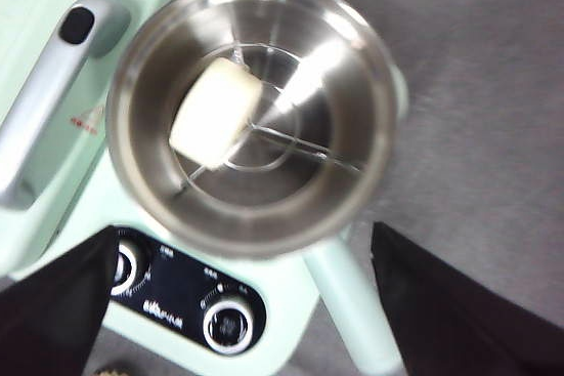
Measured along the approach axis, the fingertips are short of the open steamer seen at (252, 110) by 15.0 cm.
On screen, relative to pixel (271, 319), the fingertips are higher.
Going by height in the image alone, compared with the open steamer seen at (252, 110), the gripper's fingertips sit lower.
